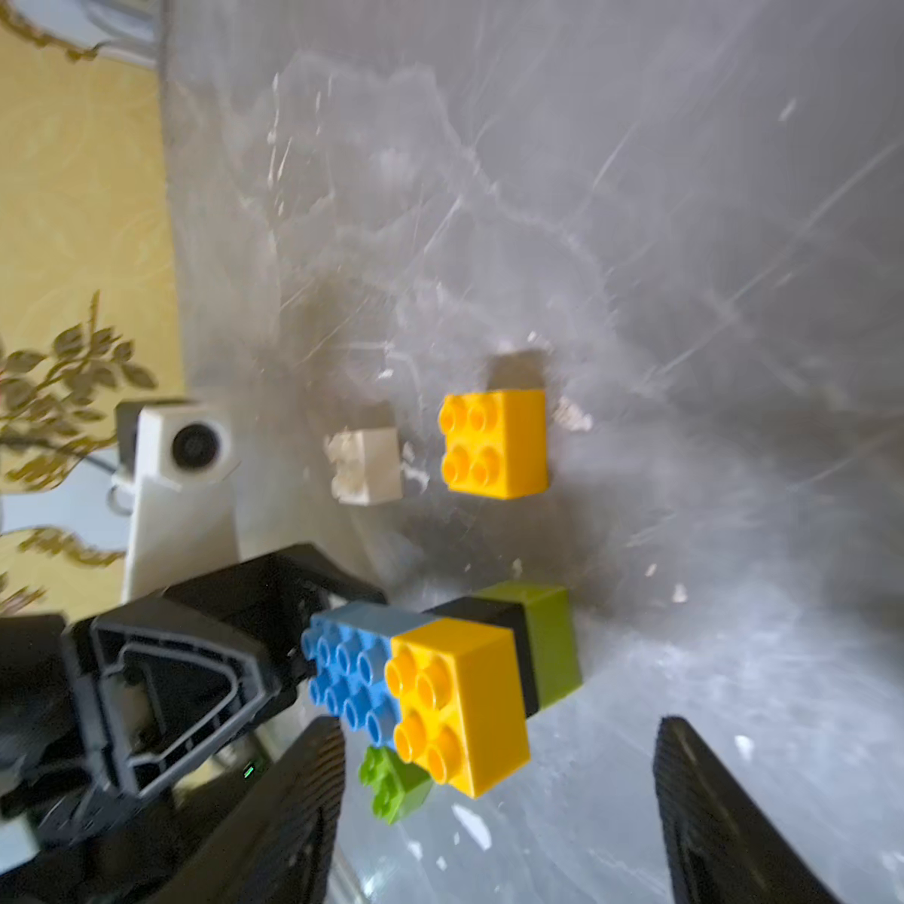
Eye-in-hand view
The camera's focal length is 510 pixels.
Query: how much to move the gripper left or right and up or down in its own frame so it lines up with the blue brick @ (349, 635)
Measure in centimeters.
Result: Move 4.9 cm left and 4.0 cm down.
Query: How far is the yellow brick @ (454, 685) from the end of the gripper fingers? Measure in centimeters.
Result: Around 3.2 cm, I'd say.
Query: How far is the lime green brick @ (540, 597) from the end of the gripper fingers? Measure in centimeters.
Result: Around 7.3 cm, I'd say.
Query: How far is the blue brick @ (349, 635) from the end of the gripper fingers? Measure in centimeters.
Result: Around 9.1 cm, I'd say.
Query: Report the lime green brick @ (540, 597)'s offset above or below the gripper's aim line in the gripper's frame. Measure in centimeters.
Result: Shift 2.5 cm down.
